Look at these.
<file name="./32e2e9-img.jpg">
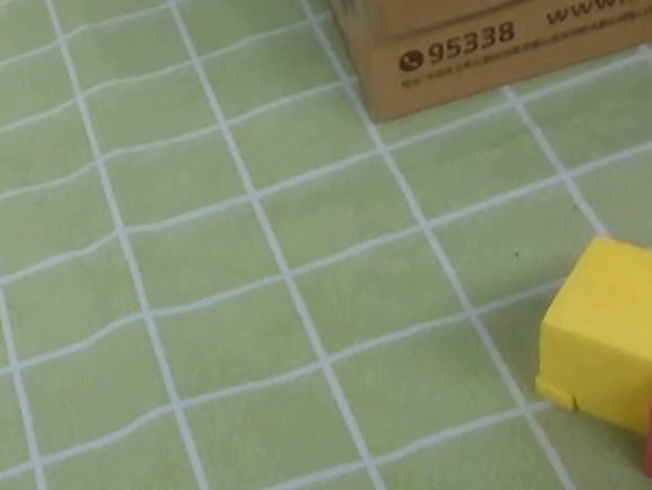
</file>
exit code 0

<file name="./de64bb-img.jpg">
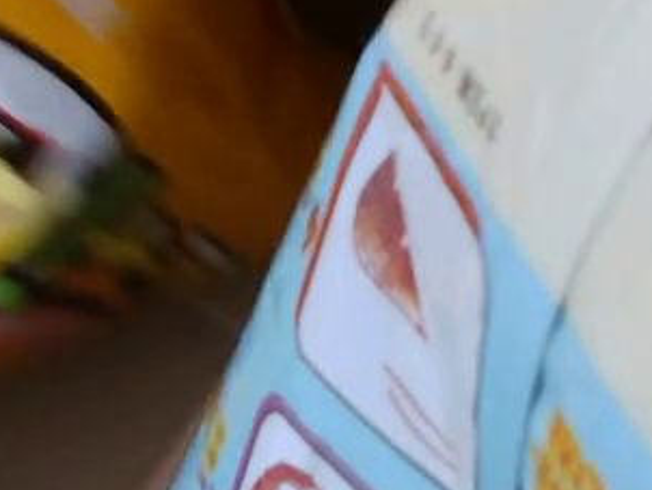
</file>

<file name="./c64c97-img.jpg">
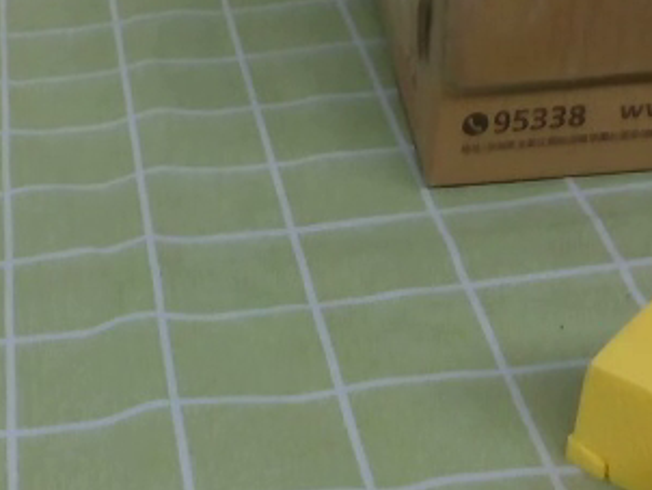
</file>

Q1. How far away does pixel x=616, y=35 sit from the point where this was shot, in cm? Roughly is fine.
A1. 43

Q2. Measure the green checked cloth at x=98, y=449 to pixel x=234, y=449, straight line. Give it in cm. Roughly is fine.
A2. 4

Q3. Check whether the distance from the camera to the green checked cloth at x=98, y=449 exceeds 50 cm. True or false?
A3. False

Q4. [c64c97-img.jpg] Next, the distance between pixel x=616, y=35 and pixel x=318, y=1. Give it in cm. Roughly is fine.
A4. 17

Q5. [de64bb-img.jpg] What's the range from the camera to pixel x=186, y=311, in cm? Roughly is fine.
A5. 34

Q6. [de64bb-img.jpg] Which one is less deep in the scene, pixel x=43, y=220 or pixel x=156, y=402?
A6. pixel x=43, y=220

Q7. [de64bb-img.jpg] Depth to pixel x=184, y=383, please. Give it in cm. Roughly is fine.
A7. 35

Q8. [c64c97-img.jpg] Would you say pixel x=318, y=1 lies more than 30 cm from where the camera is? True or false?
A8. True

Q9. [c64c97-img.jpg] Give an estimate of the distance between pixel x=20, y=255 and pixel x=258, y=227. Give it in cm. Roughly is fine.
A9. 8

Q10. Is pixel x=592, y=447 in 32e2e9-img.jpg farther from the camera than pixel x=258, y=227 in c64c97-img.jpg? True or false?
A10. False

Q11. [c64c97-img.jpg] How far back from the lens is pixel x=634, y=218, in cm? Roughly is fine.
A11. 44

